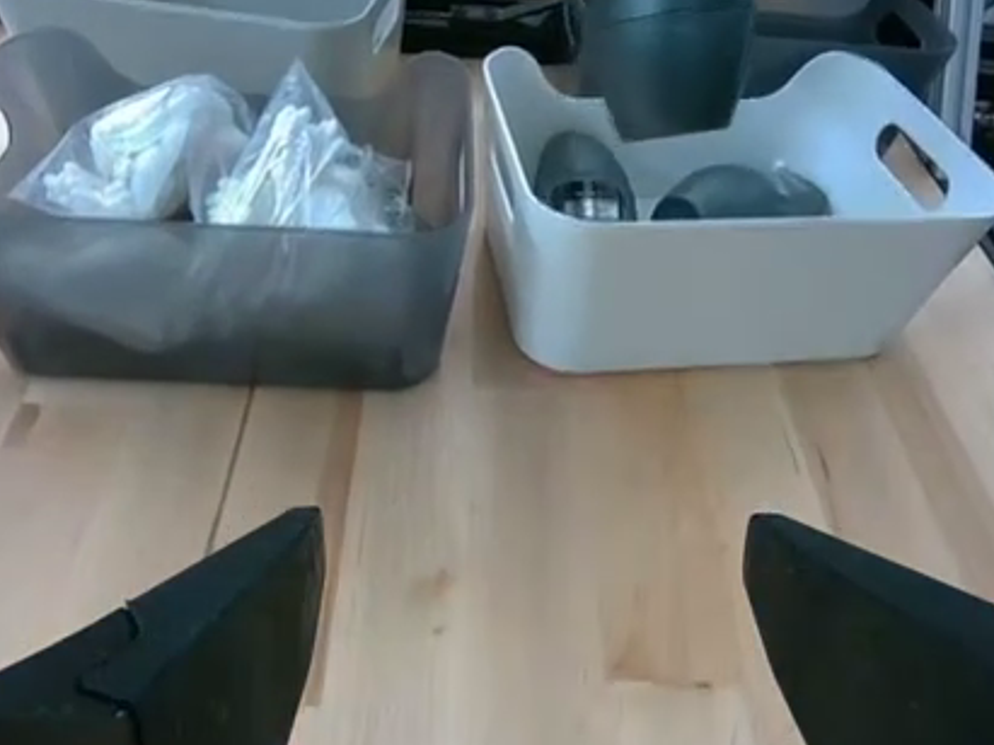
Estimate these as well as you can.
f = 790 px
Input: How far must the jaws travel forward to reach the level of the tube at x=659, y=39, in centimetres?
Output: 13.6 centimetres more.
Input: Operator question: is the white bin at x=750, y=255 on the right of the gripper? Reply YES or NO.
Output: YES
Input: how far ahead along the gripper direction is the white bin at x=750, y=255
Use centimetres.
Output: The white bin at x=750, y=255: 19.1 centimetres.
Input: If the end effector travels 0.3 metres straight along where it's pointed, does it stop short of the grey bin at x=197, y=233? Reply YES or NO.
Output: NO
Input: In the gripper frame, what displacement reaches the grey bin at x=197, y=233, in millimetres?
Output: The gripper should go 100 millimetres left, 21 millimetres up and 166 millimetres forward.
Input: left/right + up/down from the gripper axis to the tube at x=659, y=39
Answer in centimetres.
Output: Aligning the claw with the tube at x=659, y=39 in the gripper's frame takes 4.2 centimetres right and 7.7 centimetres up.
